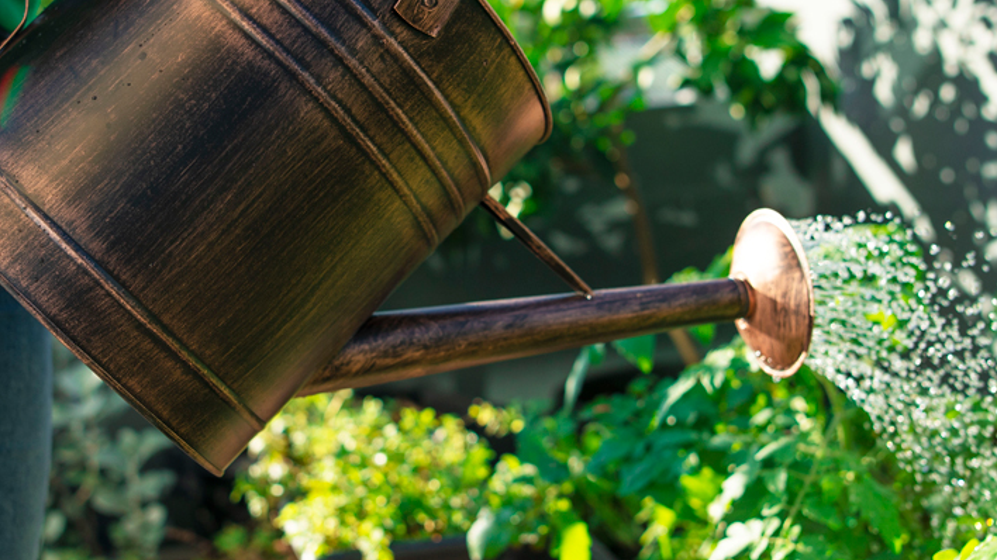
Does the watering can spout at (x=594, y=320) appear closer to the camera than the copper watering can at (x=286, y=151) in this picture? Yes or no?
No

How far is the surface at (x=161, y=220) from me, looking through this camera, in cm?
Depth: 55.7 centimeters.

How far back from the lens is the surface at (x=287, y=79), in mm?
The surface at (x=287, y=79) sits about 564 millimeters away.

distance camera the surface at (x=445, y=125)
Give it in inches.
The camera is 23.1 inches from the surface at (x=445, y=125).

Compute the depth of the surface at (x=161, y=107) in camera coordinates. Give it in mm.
Somewhere near 563 millimeters.

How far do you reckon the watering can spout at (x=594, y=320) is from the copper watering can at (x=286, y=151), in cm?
Best guess: 17.5 centimeters.

